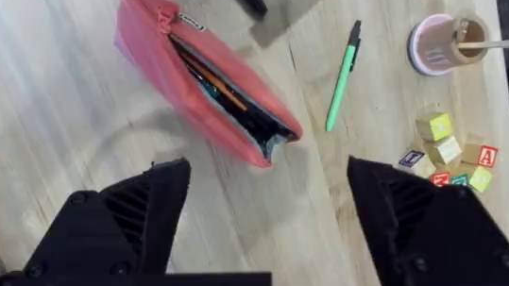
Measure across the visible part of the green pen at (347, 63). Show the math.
True size: about 14.5 cm
Edge pixels: (329, 130), (360, 21)
Size in pixels = sqrt((360 - 329)^2 + (130 - 21)^2) = 113 px
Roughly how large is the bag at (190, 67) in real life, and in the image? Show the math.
True size: about 20.9 cm
Edge pixels: (121, 2), (273, 146)
Size in pixels = sqrt((273 - 121)^2 + (146 - 2)^2) = 209 px
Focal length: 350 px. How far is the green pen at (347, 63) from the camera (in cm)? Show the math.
Depth = focal length * true size / size in pixels = 350 * 14.5 / 113 = 44.9 cm
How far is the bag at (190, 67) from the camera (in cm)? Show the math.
Depth = focal length * true size / size in pixels = 350 * 20.9 / 209 = 35.0 cm
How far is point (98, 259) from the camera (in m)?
0.113
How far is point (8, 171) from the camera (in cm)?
37.9
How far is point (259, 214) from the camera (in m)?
0.455
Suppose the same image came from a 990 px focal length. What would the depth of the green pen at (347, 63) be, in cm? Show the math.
Depth = focal length * true size / size in pixels = 990 * 14.5 / 113 = 127.0 cm
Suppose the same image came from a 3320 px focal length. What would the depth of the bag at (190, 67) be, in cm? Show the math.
Depth = focal length * true size / size in pixels = 3320 * 20.9 / 209 = 332.0 cm
